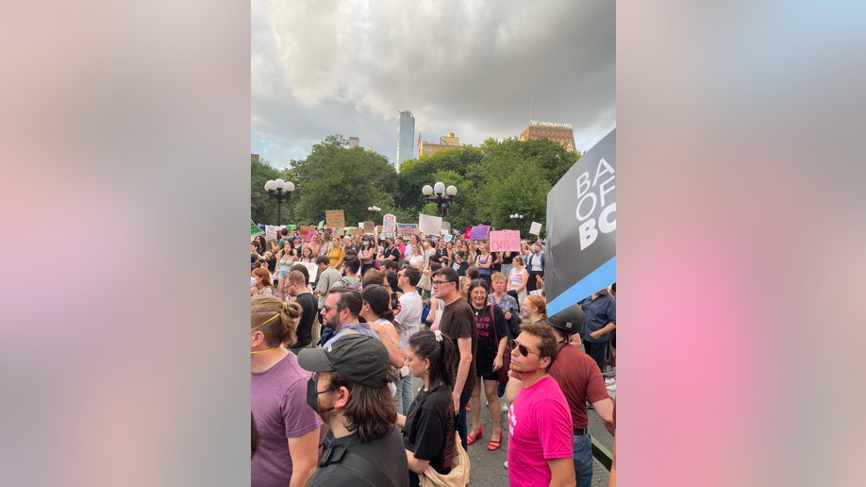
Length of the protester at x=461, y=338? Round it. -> 1.8 metres.
